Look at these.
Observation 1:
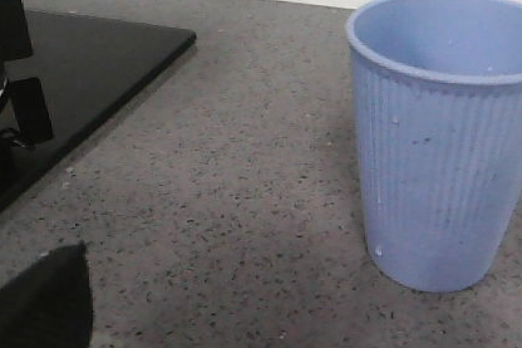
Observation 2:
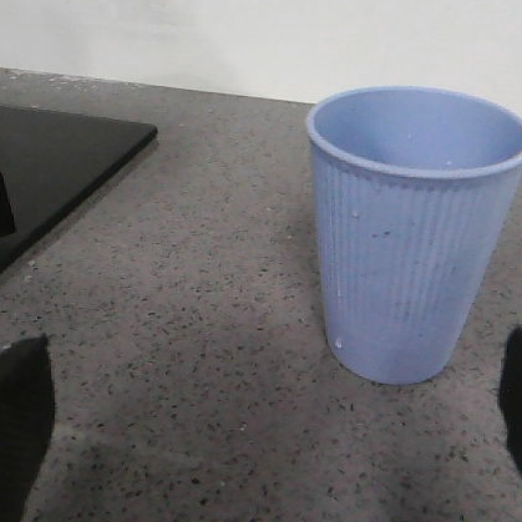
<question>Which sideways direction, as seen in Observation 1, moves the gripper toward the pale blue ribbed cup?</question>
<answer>right</answer>
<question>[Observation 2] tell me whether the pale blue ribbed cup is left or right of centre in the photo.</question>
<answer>right</answer>
